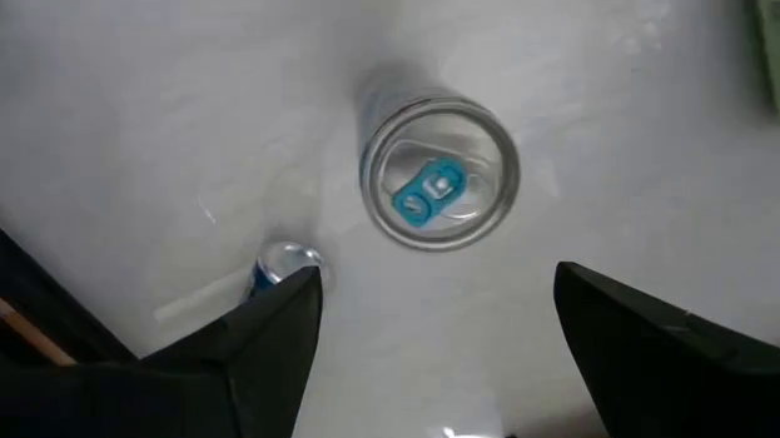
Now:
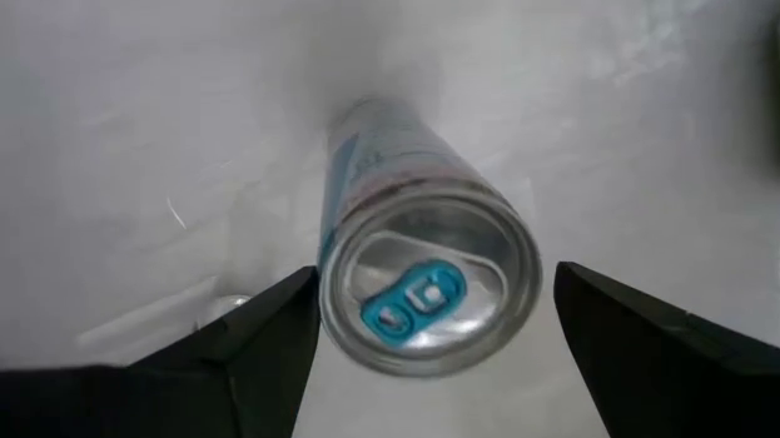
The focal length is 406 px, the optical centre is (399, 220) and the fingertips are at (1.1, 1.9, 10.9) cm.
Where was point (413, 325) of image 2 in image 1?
[431, 210]
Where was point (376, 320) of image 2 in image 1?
[404, 207]
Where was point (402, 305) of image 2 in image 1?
[421, 194]
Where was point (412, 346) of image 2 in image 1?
[431, 227]
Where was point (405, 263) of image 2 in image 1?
[420, 162]
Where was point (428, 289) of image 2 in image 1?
[439, 180]
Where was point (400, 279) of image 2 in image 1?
[418, 174]
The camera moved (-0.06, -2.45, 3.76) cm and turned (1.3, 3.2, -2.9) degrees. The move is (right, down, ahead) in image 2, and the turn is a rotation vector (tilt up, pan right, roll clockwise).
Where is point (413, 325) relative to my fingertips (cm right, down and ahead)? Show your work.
Match in image 1: (431, 210)
Lens distortion: small
Corrected for the turn = (431, 210) rotated by (-1.3, -3.2, 2.9) degrees = (408, 220)
Disparity in y = 220 − 325 = -105 px
Pixels from centre = 220 − 220 = 0 px
Depth = (focal length × move down − pixels from centre × move ahead) ÷ disparity = (406 × (-2.45) − 0 × 3.76) ÷ (-105) = (-994.7 − 0) ÷ (-105) = -994.7 ÷ (-105) = 9.5 cm
Right of the camera = (x − centre x) × depth ÷ focal length = (413 − 399) × 9.5 ÷ 406 = 0.3 cm
Down from the camera = (y − centre y) × depth ÷ focal length = (325 − 220) × 9.5 ÷ 406 = 2.5 cm
Offset = (right, down, depth) − fingertips = (0.3, 2.5, 9.5) − (1.1, 1.9, 10.9) = (-0.8, 0.6, -1.4) cm
Between the fingers? yes
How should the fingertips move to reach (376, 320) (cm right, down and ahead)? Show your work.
Match in image 1: (404, 207)
Lens distortion: small
Corrected for the turn = (404, 207) rotated by (-1.3, -3.2, 2.9) degrees = (382, 216)
Disparity in y = 216 − 320 = -104 px
Pixels from centre = 216 − 220 = -4 px
Depth = (focal length × move down − pixels from centre × move ahead) ÷ disparity = (406 × (-2.45) − (-4) × 3.76) ÷ (-104) = (-994.7 − (-15.04)) ÷ (-104) = -979.66 ÷ (-104) = 9.4 cm
Right of the camera = (x − centre x) × depth ÷ focal length = (376 − 399) × 9.4 ÷ 406 = -0.5 cm
Down from the camera = (y − centre y) × depth ÷ focal length = (320 − 220) × 9.4 ÷ 406 = 2.3 cm
Offset = (right, down, depth) − fingertips = (-0.5, 2.3, 9.4) − (1.1, 1.9, 10.9) = (-1.6, 0.4, -1.5) cm
Between the fingers? yes
